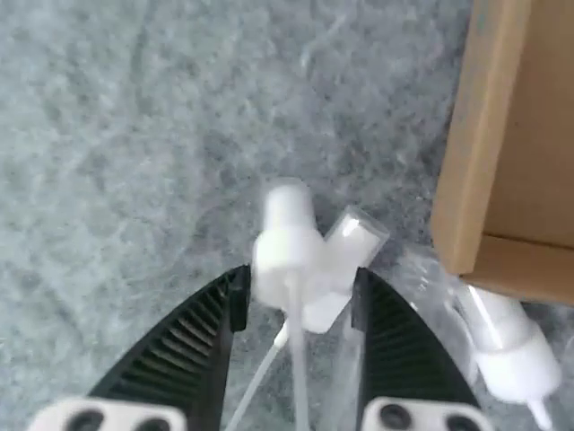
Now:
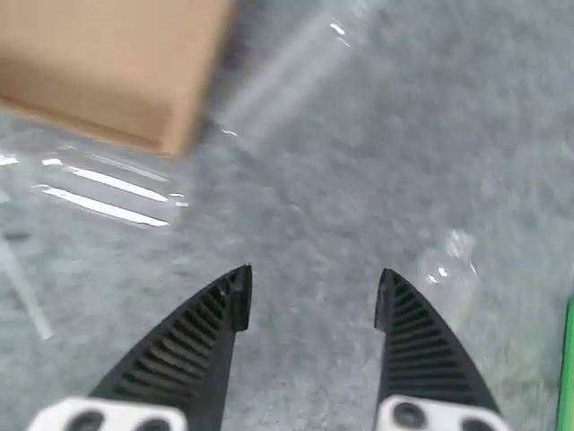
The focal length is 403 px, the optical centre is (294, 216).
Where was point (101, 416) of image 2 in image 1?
on the gripper
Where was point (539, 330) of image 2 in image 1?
out of view
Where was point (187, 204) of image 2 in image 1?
out of view
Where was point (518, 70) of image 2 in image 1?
out of view
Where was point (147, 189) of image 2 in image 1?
out of view
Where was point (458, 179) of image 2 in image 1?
out of view
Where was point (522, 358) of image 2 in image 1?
out of view
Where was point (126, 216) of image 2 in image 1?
out of view
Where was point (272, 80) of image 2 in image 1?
out of view
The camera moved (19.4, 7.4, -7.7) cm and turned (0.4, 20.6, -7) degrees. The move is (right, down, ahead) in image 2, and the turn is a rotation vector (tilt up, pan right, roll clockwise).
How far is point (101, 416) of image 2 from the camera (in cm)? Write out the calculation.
In image 1: it moves with the camera, so can't triangulate
Estimated depth ≈ 7.3 cm
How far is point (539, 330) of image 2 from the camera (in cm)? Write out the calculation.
In image 1: out of view, so can't triangulate
Estimated depth ≈ 28.2 cm
